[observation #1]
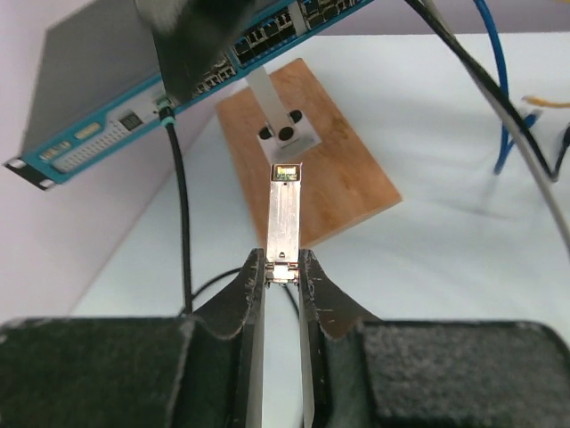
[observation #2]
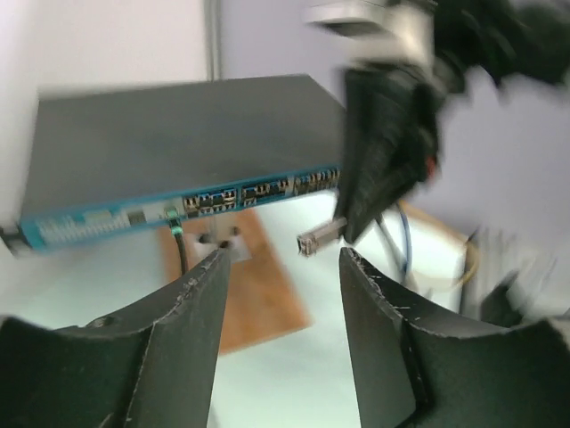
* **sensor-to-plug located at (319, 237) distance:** 0.25 m
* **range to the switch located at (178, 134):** 0.46 m
